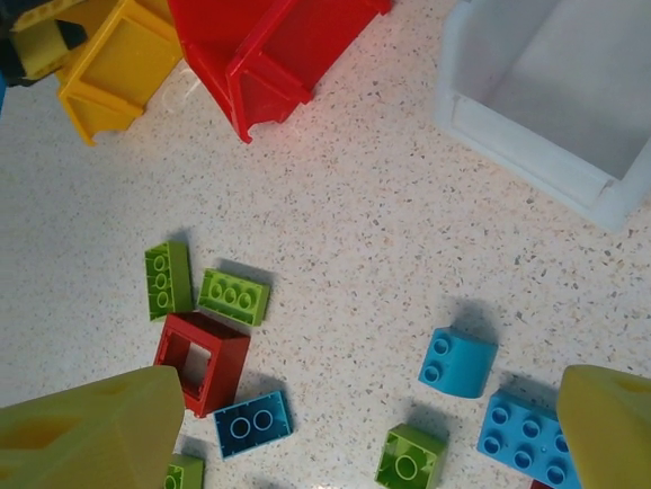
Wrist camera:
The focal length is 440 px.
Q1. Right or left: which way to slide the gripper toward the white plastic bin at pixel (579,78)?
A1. right

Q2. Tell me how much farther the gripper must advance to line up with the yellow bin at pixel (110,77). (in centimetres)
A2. 36.1 centimetres

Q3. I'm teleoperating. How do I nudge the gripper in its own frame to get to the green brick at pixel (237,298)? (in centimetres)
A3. left by 10.0 centimetres; down by 13.2 centimetres; forward by 21.4 centimetres

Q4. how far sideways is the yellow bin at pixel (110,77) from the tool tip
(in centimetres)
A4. left by 24.0 centimetres

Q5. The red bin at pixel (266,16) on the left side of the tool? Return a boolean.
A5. true

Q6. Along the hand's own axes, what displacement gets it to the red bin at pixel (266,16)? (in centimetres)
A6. left by 6.4 centimetres; up by 6.7 centimetres; forward by 24.5 centimetres

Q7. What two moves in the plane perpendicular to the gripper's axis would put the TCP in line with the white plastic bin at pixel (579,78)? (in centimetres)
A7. right by 12.7 centimetres; up by 3.4 centimetres

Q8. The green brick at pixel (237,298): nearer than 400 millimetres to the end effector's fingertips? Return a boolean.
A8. true

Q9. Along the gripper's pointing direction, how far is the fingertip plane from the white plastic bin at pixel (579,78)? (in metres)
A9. 0.204 metres

